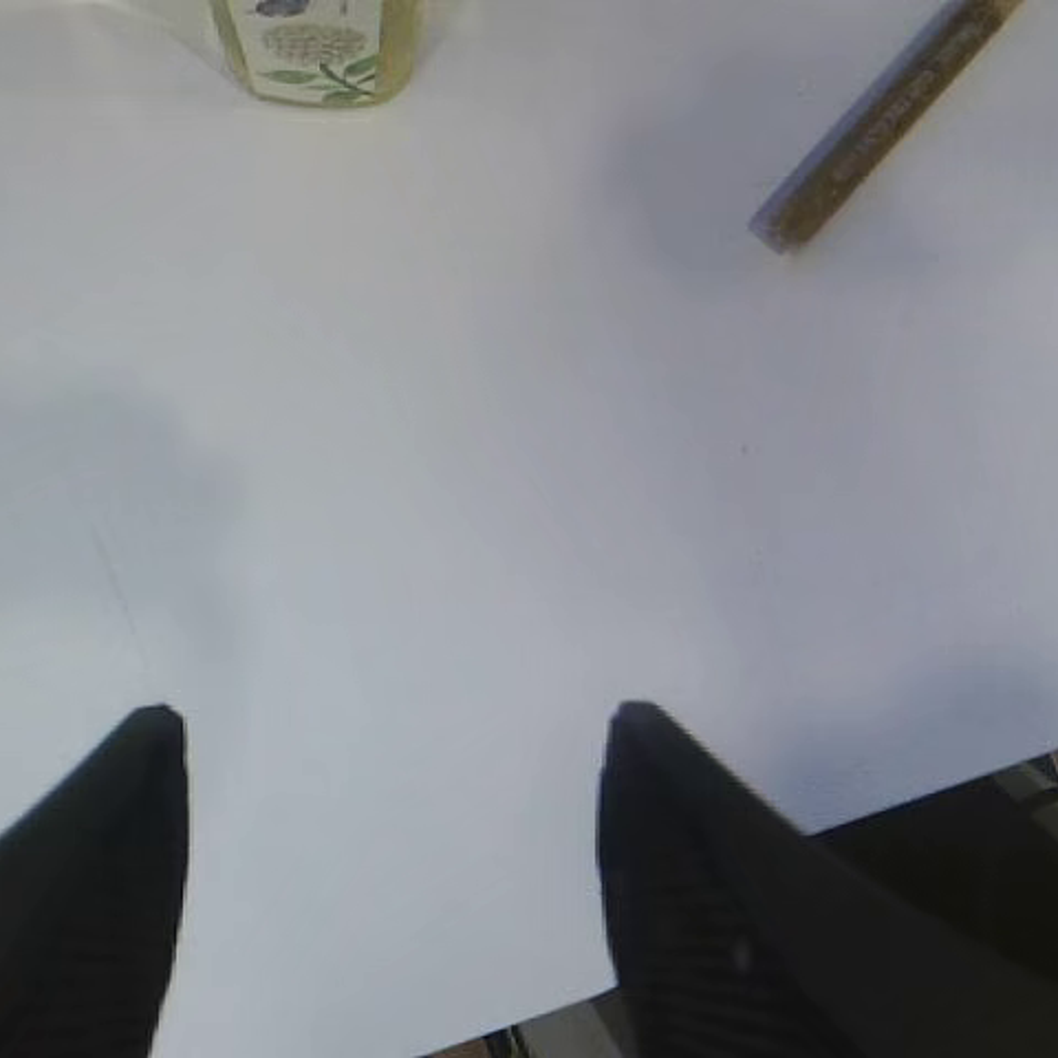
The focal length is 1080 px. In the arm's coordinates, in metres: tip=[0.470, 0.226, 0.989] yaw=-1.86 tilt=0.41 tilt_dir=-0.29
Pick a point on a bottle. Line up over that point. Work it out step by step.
Bottle: at (309, 54)
Spot straight below the gripper: (386, 625)
Offset right in the picture ≈ -0.022 m
Offset up in the picture ≈ 0.159 m
Picture right, in the arm's axes = (cos(yaw), sin(yaw)) = (cos(-1.86), sin(-1.86)) = (-0.285, -0.958)
Picture up, in the arm's axes = (-sin(yaw), cos(yaw)) = (0.958, -0.285)
Move = offset right × picture right + offset up × picture up = -0.022 × (-0.285, -0.958) + 0.159 × (0.958, -0.285) = (0.159, -0.024) m
Goal = tip + move = (0.470, 0.226) + (0.159, -0.024) = (0.629, 0.202) m
Length of the move = √(0.159² + (-0.024)²) = 0.161 m
Lined up to begin with (within 0.02 m)? 0.161 ≥ 0.02, so no
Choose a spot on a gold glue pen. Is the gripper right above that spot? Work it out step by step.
Gold glue pen: at (955, 38)
Spot straight below the gripper: (386, 625)
Offset right in the picture ≈ 0.173 m
Offset up in the picture ≈ 0.181 m
Picture right, in the arm's axes = (cos(yaw), sin(yaw)) = (cos(-1.86), sin(-1.86)) = (-0.285, -0.958)
Picture up, in the arm's axes = (-sin(yaw), cos(yaw)) = (0.958, -0.285)
Move = offset right × picture right + offset up × picture up = 0.173 × (-0.285, -0.958) + 0.181 × (0.958, -0.285) = (0.124, -0.217) m
Goal = tip + move = (0.470, 0.226) + (0.124, -0.217) = (0.594, 0.009) m
Length of the move = √(0.124² + (-0.217)²) = 0.250 m
Lined up (within 0.02 m)? 0.250 ≥ 0.02, so no
